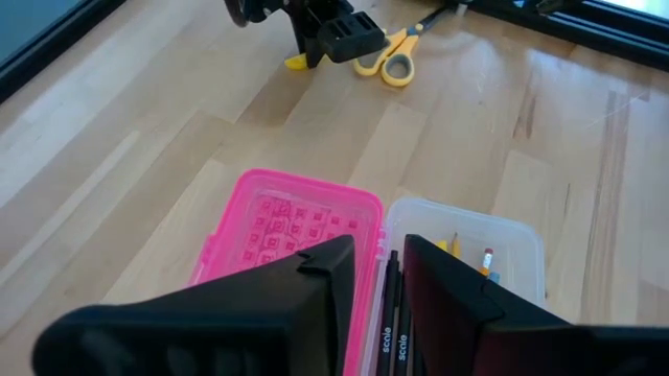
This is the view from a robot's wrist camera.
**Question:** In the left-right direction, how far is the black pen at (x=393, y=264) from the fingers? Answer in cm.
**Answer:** Right 3.8 centimetres.

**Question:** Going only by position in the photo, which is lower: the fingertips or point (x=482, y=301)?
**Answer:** Point (x=482, y=301).

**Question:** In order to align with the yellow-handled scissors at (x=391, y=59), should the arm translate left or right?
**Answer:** Right.

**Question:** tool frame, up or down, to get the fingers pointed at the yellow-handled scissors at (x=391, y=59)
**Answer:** Up.

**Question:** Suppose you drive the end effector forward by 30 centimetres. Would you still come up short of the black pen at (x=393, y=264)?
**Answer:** No.

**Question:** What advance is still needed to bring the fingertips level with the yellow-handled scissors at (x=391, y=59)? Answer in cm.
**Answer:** 34.3 centimetres.

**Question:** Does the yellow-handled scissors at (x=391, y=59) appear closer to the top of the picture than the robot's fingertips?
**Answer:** Yes.

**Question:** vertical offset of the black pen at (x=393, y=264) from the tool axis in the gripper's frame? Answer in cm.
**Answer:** Down 10.4 centimetres.

